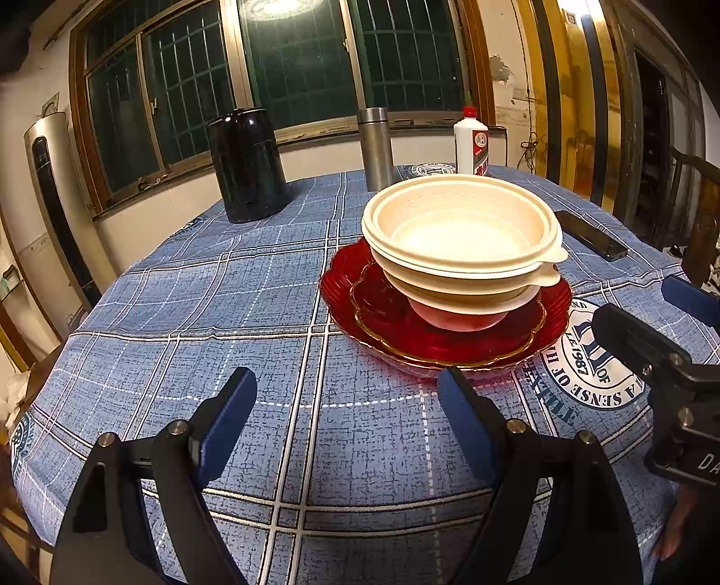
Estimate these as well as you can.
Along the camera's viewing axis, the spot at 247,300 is 0.297 m out.
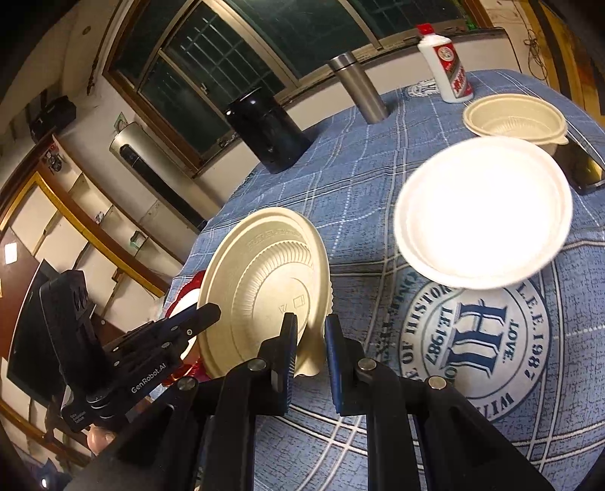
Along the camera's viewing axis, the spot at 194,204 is 1.932 m out.
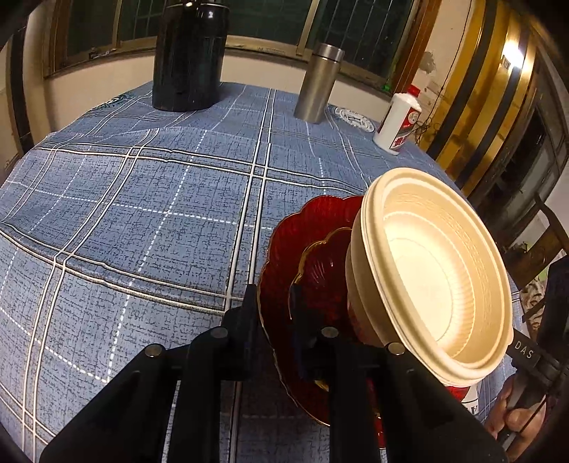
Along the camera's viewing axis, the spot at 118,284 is 0.130 m out.
